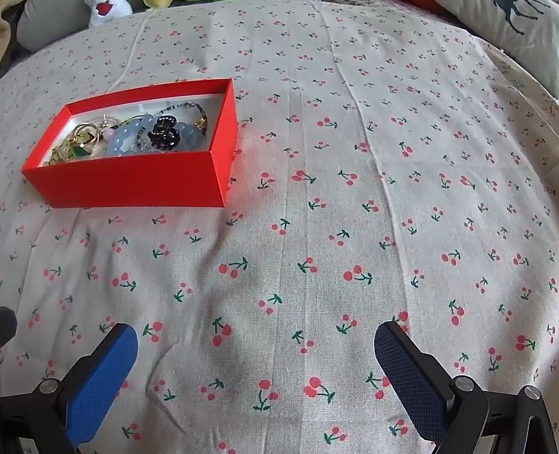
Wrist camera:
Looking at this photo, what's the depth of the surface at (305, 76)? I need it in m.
approx. 0.302 m
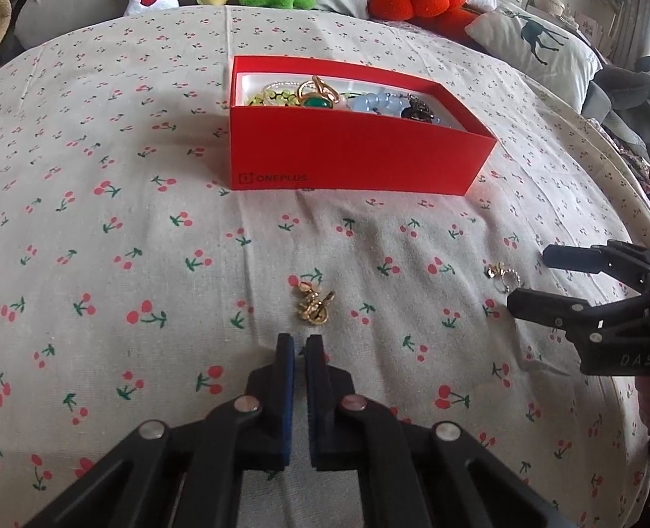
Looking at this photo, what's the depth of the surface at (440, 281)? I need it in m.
approx. 0.161 m
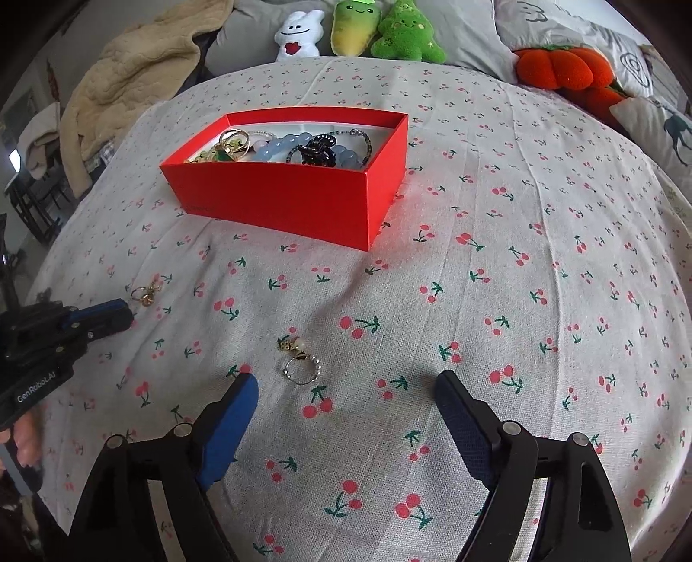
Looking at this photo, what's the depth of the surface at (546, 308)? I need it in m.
approx. 0.123 m
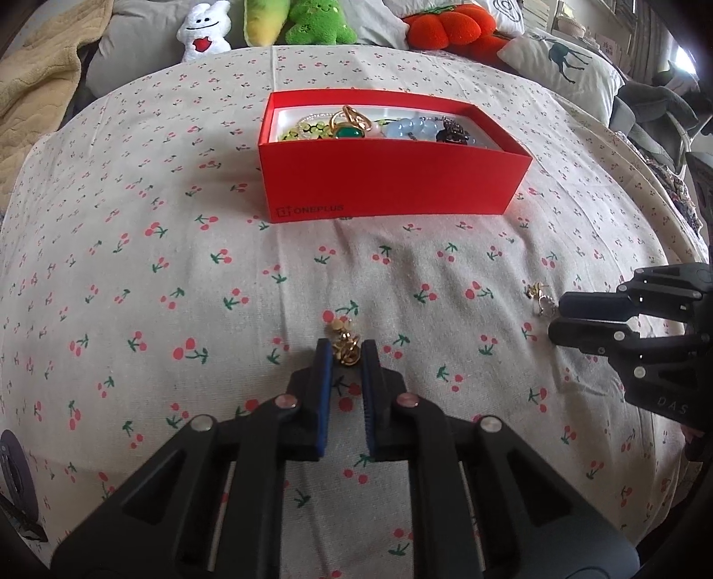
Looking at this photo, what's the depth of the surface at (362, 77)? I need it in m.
approx. 0.297 m
